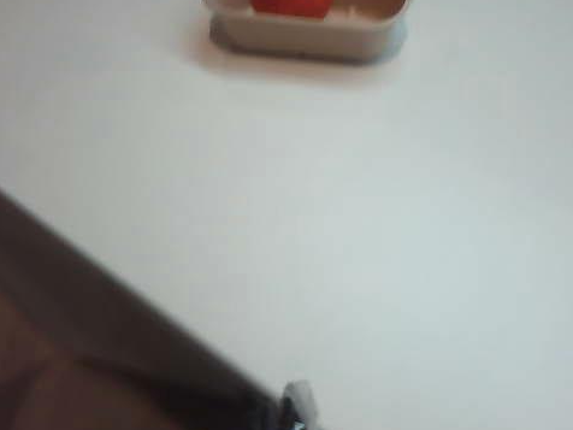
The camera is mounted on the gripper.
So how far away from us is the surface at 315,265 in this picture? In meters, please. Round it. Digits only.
0.37

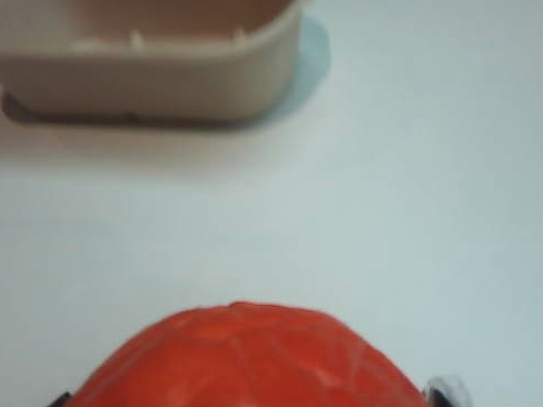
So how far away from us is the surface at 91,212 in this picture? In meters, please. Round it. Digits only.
0.23

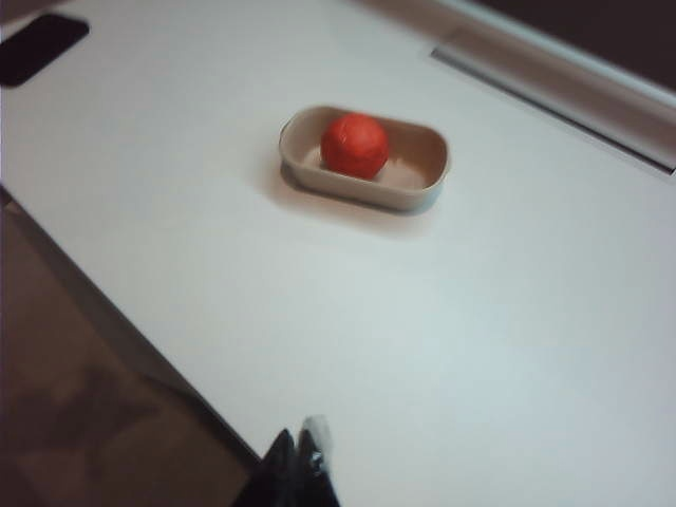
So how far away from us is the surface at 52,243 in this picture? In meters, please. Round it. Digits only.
0.51

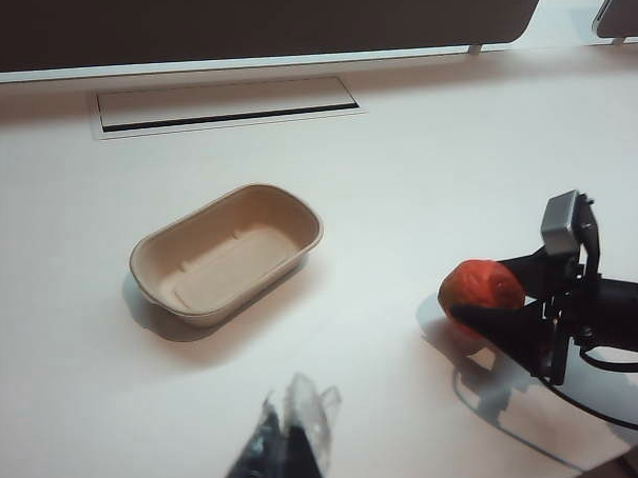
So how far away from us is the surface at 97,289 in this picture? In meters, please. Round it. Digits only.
0.47

